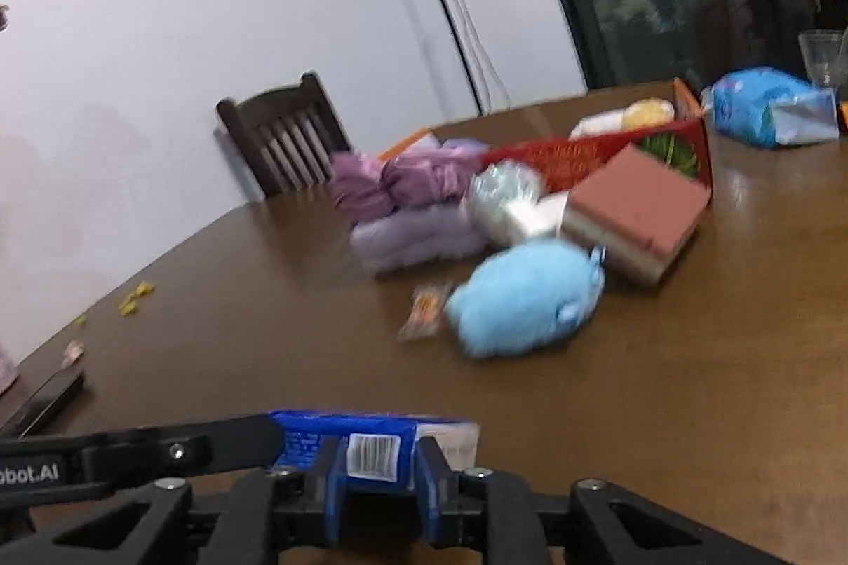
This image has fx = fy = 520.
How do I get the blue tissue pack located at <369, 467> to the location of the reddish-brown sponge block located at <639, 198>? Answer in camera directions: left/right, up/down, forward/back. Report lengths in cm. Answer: Right by 16.1cm, then up by 11.9cm, then forward by 13.5cm
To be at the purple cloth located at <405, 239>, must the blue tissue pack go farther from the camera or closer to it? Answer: Farther
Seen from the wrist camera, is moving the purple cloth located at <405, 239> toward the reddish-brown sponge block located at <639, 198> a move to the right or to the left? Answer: Right
